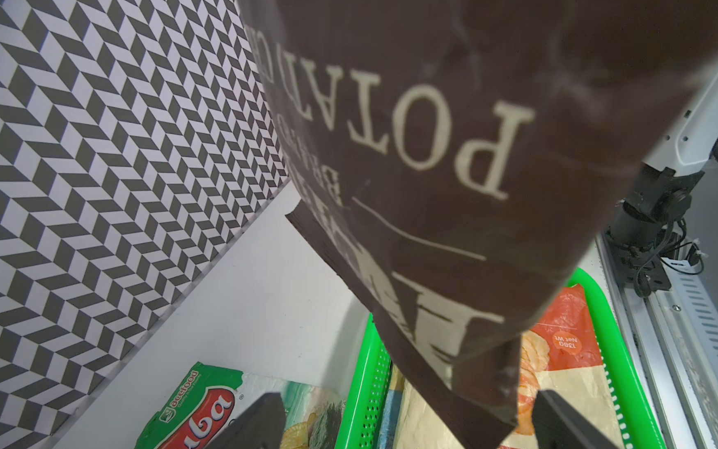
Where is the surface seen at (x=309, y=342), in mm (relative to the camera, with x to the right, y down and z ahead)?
(-70, 167, 416)

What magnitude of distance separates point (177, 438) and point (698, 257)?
79.1 centimetres

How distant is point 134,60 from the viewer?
1.532ft

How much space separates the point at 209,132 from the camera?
22.78 inches

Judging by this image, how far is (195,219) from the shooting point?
56.4 centimetres

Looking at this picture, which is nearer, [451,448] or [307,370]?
[451,448]

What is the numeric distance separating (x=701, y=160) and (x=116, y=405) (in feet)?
2.79

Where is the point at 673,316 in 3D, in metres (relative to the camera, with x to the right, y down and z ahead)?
(0.439, 0.119, 0.324)

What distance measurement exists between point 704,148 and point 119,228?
0.81 metres

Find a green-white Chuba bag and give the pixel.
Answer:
[199,408]

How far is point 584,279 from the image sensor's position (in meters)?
0.30

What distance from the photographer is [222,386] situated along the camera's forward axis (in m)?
0.40

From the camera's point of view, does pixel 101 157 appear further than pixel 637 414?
Yes

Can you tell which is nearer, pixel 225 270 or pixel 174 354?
pixel 174 354

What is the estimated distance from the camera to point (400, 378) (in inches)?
11.59

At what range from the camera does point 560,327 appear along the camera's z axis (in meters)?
0.27

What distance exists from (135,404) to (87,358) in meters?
0.09

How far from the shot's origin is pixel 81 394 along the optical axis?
0.43 meters
